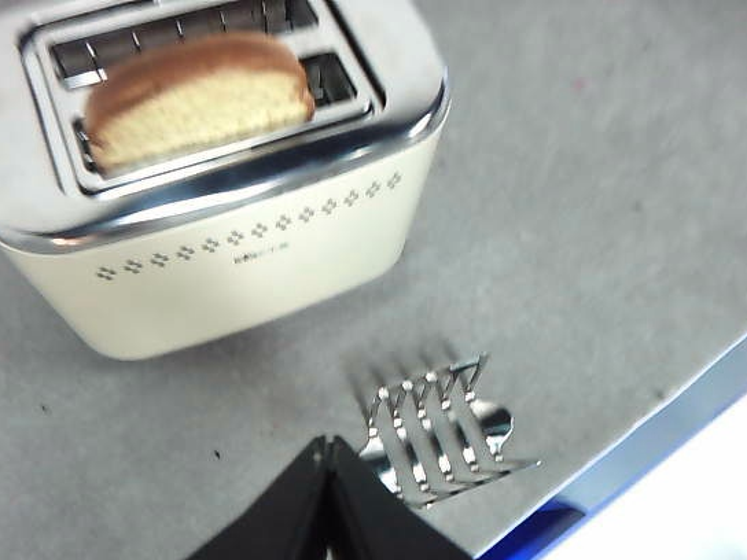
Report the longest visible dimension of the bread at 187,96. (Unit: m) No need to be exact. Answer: 0.10 m
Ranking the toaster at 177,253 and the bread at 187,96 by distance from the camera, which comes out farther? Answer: the toaster
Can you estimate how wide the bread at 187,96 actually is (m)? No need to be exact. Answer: 0.04 m
